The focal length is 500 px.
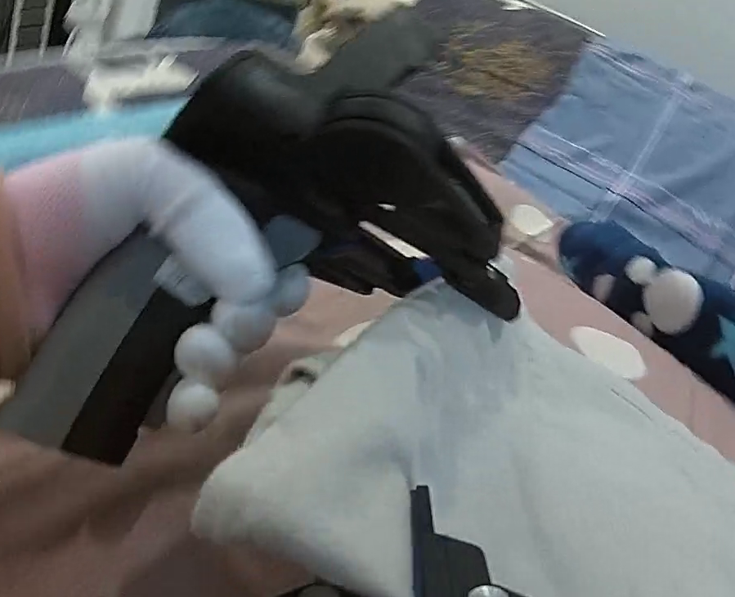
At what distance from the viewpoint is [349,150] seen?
0.15m

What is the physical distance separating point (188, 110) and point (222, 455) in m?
0.13

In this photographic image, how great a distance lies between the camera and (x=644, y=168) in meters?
0.92

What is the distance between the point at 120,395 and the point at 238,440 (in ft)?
0.28

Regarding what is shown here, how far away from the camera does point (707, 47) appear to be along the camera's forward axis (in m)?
0.92

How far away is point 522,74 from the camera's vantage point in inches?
42.11

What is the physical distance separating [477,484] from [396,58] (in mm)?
172

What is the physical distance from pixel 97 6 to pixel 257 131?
122.58 inches

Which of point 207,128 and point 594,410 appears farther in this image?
point 594,410

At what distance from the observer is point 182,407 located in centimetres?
13.7

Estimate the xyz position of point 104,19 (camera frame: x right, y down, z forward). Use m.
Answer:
(-1.525, -1.673, 2.291)

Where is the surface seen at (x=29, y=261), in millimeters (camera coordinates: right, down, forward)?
(-93, -14, 115)

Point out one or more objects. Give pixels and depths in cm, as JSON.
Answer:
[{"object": "pale blue glove", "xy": [208, 277], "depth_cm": 14.1}]

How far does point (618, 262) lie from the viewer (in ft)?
1.54

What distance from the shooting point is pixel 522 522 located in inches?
7.17

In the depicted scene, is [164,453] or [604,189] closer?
[164,453]

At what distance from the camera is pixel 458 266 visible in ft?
0.70

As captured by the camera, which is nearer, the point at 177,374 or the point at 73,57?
the point at 177,374
